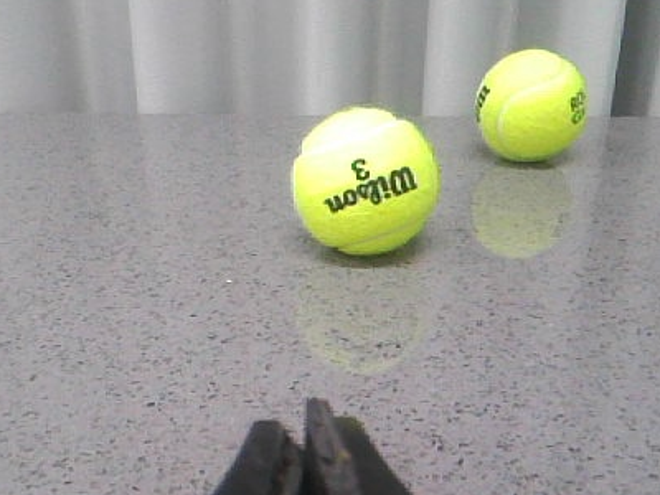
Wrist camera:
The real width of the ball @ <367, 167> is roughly 2.5 in.
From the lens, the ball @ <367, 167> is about 13.6 in away.
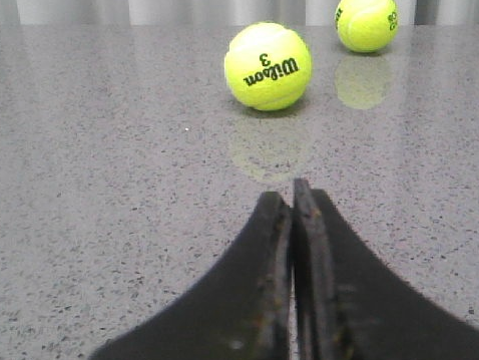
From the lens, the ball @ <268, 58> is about 13.8 in away.
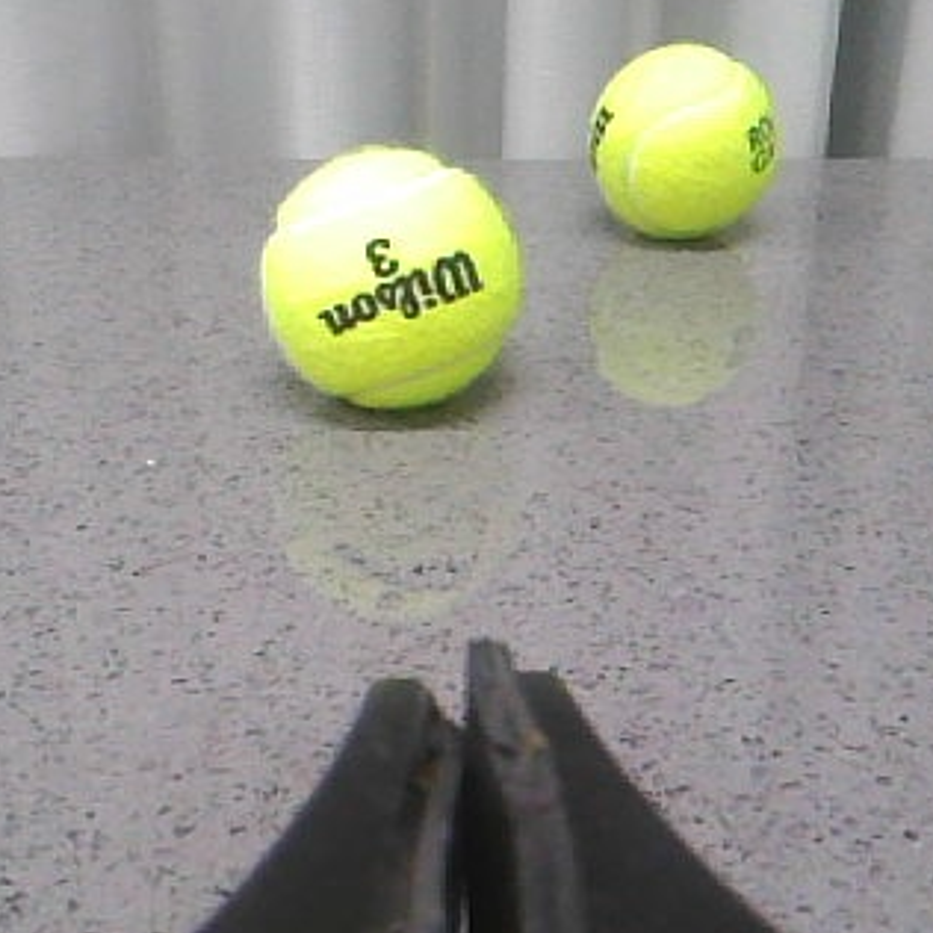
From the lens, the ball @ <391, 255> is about 13.7 in away.
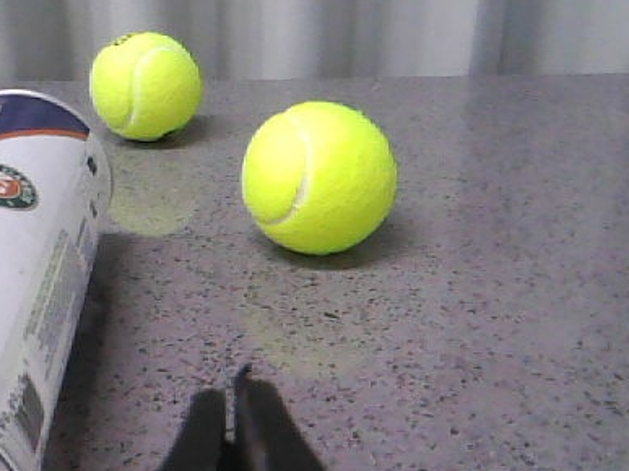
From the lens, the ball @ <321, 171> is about 12.4 in away.
